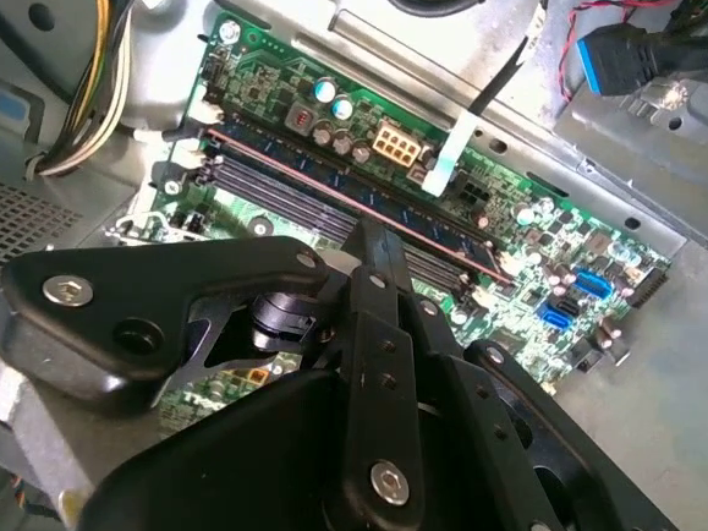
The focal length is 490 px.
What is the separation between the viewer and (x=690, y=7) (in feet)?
0.50

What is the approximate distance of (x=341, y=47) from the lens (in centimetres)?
20.1

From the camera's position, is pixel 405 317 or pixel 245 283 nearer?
pixel 245 283

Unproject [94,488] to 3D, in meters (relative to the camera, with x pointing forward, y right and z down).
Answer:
(0.057, -0.031, 0.027)

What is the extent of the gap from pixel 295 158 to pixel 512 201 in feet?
0.34

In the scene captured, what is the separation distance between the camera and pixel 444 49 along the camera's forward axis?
8.10 inches

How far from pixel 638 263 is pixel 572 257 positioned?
32mm

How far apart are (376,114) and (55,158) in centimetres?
13.5

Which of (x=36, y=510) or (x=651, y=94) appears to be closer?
(x=651, y=94)

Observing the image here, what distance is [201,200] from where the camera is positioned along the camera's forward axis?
0.22 m

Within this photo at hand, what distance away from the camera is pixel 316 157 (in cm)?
20.1

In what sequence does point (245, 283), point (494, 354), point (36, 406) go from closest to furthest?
1. point (36, 406)
2. point (245, 283)
3. point (494, 354)

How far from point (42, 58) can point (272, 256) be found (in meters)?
0.17

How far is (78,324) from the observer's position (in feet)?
0.21

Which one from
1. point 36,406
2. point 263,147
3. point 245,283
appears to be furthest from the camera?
point 263,147

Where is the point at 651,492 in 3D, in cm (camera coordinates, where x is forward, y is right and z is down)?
(21.2, 13.2, 10.0)

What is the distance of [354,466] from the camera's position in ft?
0.21

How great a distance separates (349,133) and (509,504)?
0.17 metres

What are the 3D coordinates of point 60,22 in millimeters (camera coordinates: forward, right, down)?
(195, -119, -99)

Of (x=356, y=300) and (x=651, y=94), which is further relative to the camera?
(x=651, y=94)

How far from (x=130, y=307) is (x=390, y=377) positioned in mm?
43

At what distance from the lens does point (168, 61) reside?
0.20 meters

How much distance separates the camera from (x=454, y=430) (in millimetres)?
84
